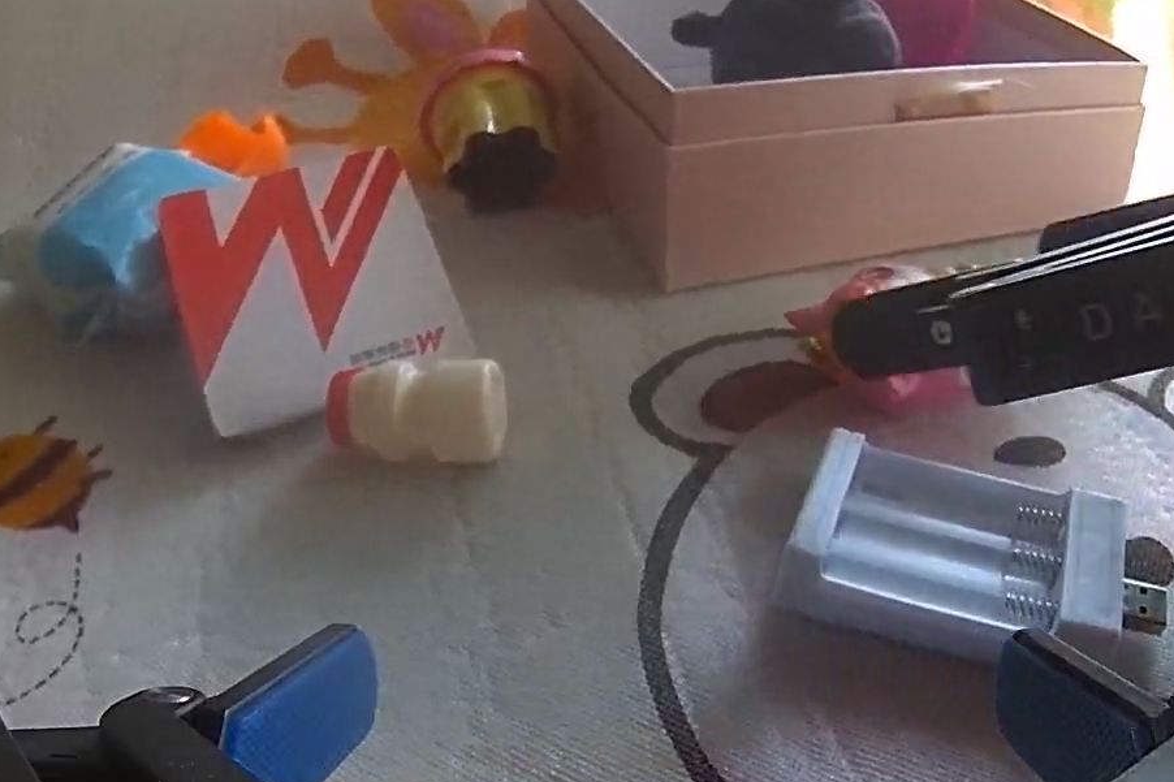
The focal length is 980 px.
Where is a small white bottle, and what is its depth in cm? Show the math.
Position in the image: (444, 406)
Edges: (416, 362), (416, 456)
Size in pixels = 456 - 362 = 94 px
Physical size ≈ 2.3 cm
Distance = focal length · physical size / size in pixels = 980 · 2.3 / 94 = 24.0 cm
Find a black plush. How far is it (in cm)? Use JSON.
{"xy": [784, 25], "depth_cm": 37.2}
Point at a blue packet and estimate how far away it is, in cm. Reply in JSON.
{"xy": [90, 259], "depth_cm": 25.9}
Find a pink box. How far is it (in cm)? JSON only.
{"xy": [755, 177], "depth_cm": 29.8}
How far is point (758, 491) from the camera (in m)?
0.245
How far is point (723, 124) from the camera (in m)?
0.284
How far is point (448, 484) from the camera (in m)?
0.243
